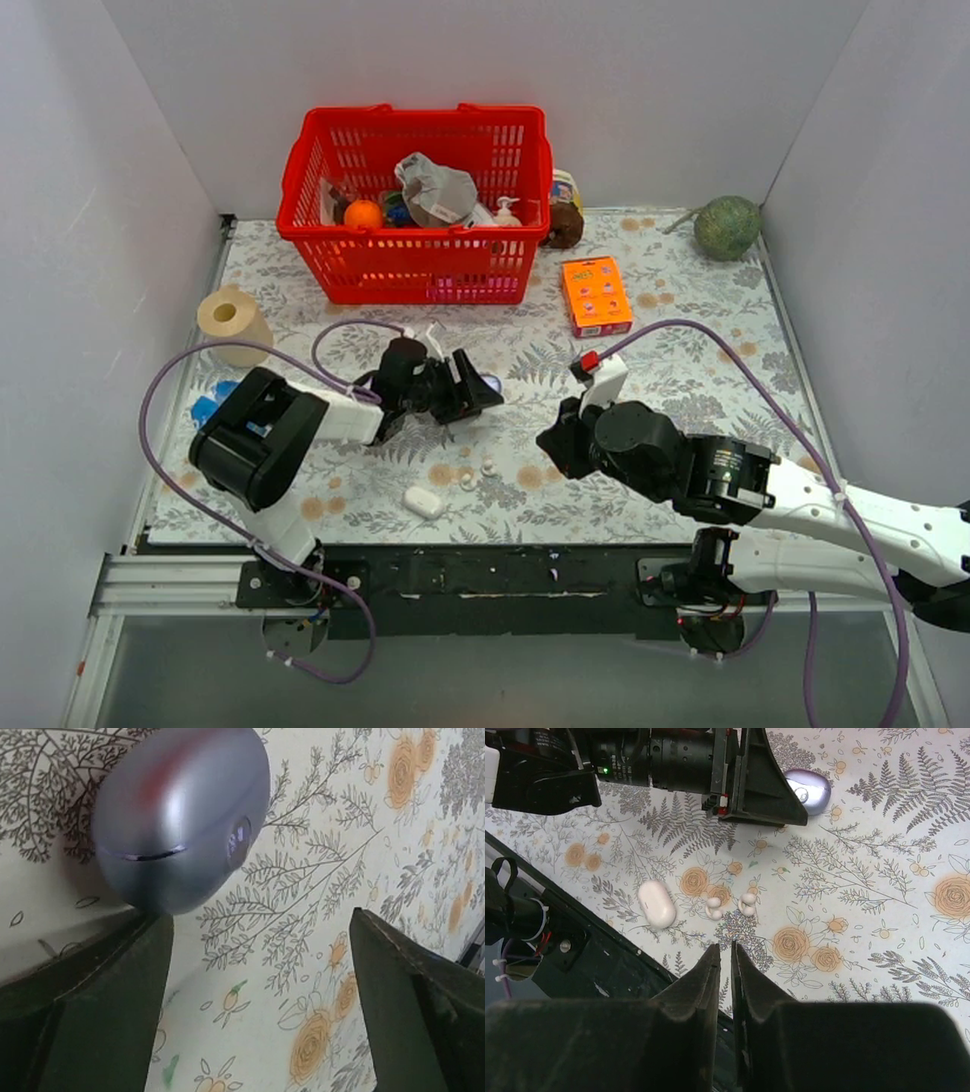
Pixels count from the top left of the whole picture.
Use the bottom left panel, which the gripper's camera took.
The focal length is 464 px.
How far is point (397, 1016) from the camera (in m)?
0.098
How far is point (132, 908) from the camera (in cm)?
14.2
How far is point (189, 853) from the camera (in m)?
0.110
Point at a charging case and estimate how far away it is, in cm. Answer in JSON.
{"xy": [180, 812], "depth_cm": 10.7}
